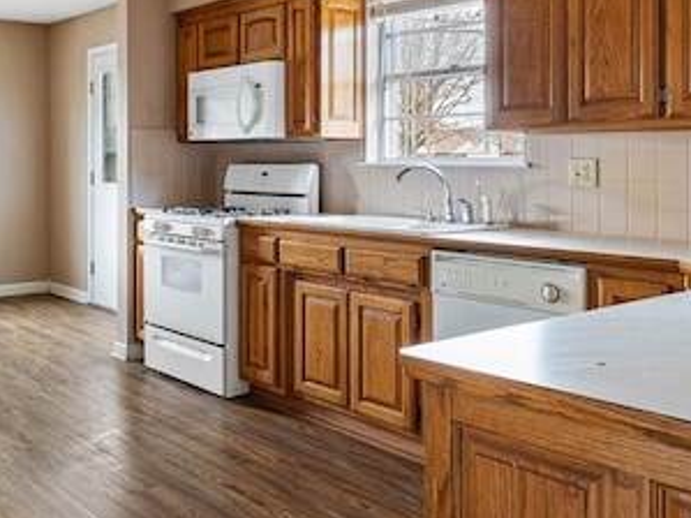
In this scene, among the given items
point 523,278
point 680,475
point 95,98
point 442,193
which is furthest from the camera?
point 95,98

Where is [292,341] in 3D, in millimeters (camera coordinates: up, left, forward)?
(-397, 273, 4106)

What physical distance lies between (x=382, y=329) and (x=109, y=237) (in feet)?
11.9

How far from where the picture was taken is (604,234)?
11.3 ft

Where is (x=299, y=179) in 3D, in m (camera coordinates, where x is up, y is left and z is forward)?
(0.45, 0.27, 4.61)

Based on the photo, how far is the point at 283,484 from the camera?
3.24m

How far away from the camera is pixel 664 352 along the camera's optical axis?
56.4 inches

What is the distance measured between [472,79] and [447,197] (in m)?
0.59

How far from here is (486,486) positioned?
1361 millimetres

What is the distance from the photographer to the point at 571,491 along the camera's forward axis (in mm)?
1263

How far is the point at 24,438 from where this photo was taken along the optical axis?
3578mm

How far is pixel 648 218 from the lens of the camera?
3355mm

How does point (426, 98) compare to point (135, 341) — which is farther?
point (135, 341)

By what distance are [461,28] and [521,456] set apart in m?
3.07

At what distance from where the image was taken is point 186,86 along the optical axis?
507cm

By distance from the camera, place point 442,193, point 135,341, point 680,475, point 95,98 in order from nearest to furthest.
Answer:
point 680,475 → point 442,193 → point 135,341 → point 95,98

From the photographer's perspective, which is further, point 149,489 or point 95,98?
point 95,98

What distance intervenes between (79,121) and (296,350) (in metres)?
3.77

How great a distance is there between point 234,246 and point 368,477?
4.89 feet

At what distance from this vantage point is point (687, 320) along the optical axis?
1706 mm

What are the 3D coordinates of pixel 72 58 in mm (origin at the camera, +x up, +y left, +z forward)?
(1755, 2397, 6842)

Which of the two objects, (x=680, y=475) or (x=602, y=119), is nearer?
(x=680, y=475)

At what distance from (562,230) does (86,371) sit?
2.76 meters
